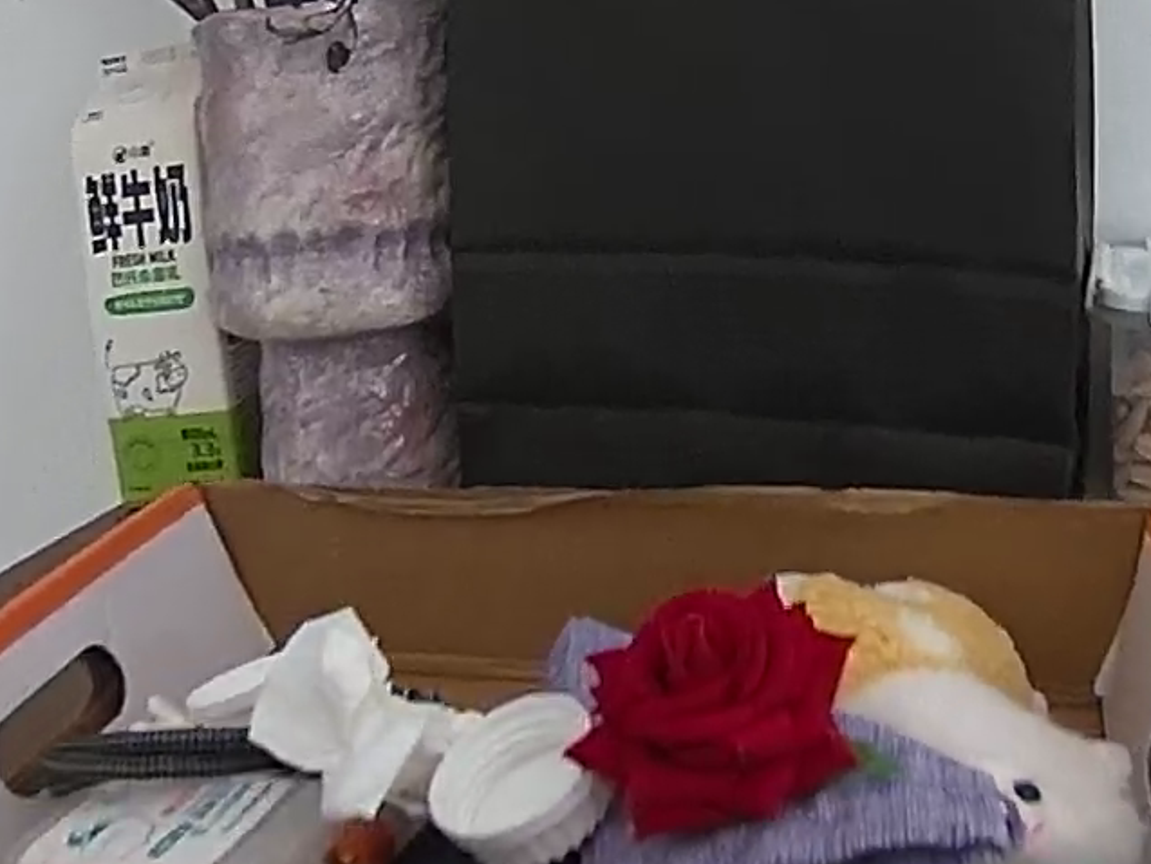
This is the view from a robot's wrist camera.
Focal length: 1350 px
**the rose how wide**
about 51 mm

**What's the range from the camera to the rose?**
about 264 mm

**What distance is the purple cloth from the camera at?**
about 245 mm

